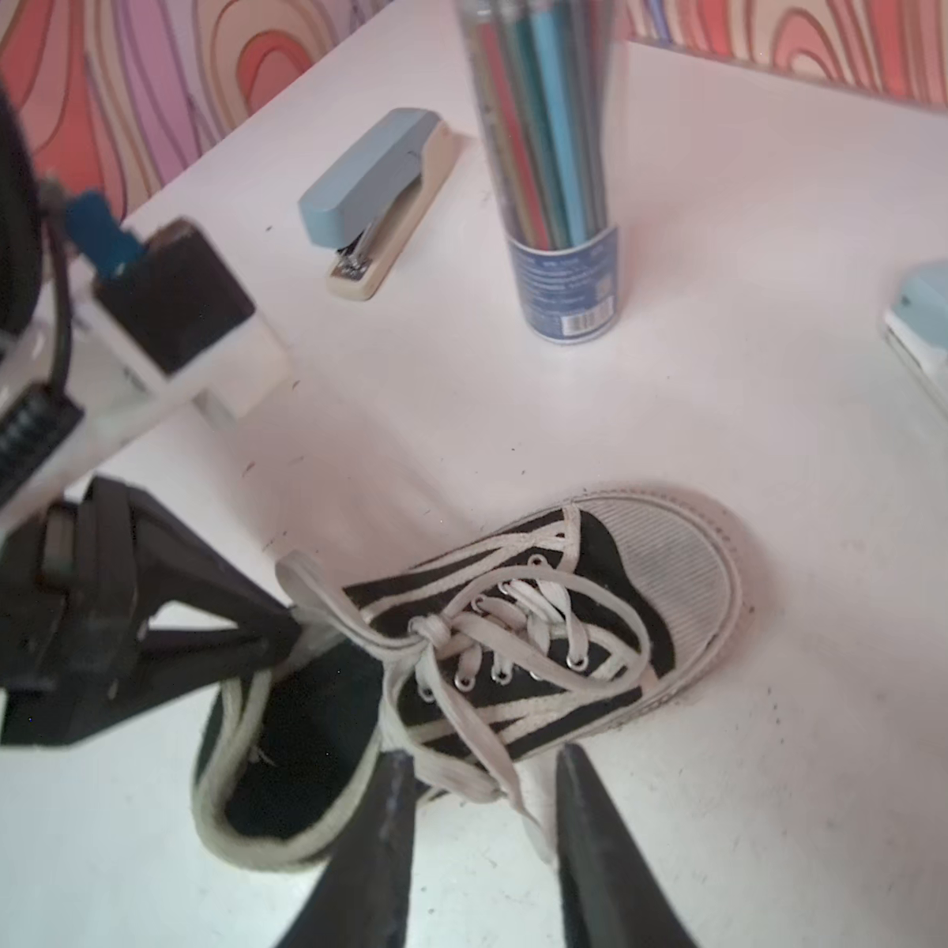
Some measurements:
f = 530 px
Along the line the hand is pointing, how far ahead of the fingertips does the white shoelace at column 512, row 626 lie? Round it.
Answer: It's 12 cm.
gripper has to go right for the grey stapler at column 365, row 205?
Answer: no
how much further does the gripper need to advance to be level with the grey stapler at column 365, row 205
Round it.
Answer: Approximately 34 cm.
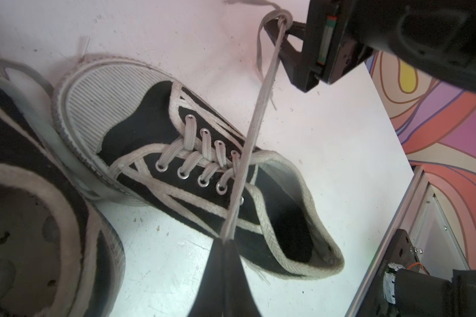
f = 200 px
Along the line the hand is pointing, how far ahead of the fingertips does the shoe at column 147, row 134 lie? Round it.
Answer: It's 7 cm.
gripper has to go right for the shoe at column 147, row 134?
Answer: no
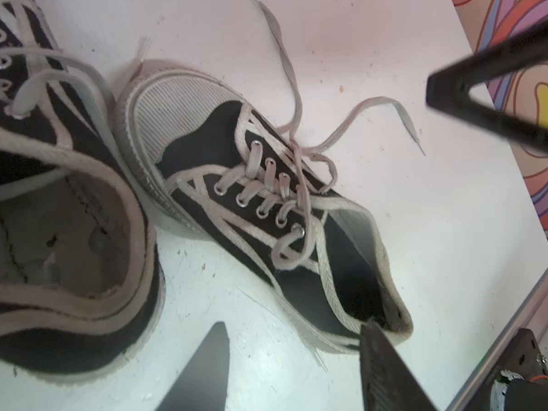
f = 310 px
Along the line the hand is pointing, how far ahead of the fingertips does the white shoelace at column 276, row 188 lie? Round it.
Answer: It's 12 cm.
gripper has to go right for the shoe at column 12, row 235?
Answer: no
